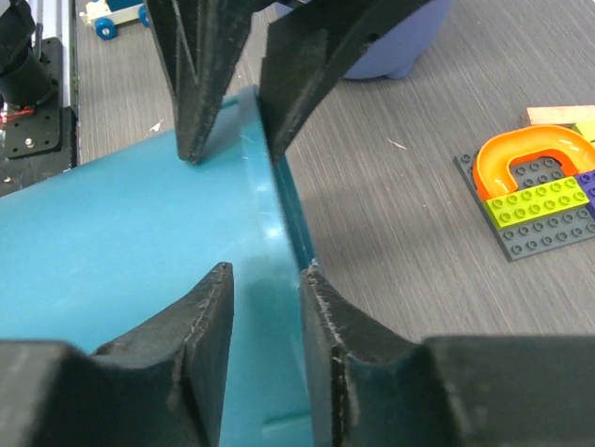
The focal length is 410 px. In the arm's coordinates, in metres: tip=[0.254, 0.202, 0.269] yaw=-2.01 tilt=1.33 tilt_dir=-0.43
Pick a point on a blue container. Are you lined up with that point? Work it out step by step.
Blue container: at (57, 265)
Going straight down, the gripper lands at: (266, 282)
Error right in the image ≈ -0.095 m
Error up in the image ≈ 0.015 m
Image right, in the arm's axes = (cos(yaw), sin(yaw)) = (cos(-2.01), sin(-2.01)) = (-0.425, -0.905)
Image up, in the arm's axes = (-sin(yaw), cos(yaw)) = (0.905, -0.425)
Move = error right · image right + error up · image up = -0.095 · (-0.425, -0.905) + 0.015 · (0.905, -0.425) = (0.054, 0.080) m
New position = tip + move = (0.254, 0.202) + (0.054, 0.080) = (0.308, 0.282) m
Distance to move = √(0.054² + 0.080²) = 0.097 m
Lined up (within 0.02 m)? 0.097 ≥ 0.02, so no
